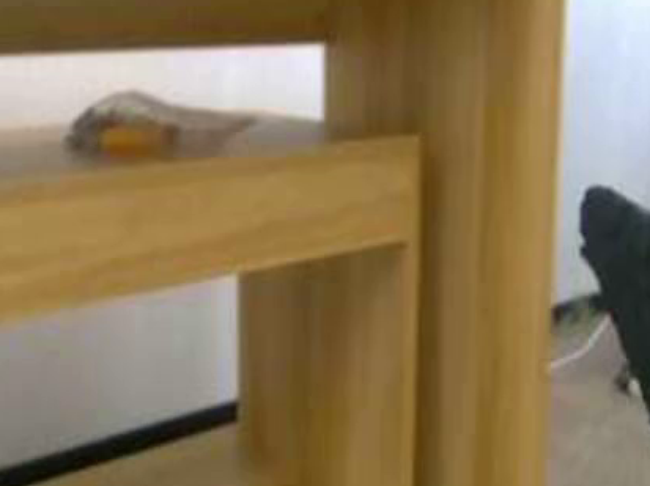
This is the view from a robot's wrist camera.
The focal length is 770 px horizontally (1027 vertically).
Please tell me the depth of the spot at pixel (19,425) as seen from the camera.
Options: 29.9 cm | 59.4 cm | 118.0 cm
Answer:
118.0 cm
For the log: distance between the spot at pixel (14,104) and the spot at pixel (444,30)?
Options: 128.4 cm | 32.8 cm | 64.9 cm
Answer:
64.9 cm
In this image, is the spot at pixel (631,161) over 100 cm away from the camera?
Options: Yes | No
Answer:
Yes
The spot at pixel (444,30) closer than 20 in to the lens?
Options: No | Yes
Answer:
No
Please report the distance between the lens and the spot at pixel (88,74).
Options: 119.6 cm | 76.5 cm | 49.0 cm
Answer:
119.6 cm
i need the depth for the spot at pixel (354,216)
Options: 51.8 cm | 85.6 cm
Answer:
85.6 cm
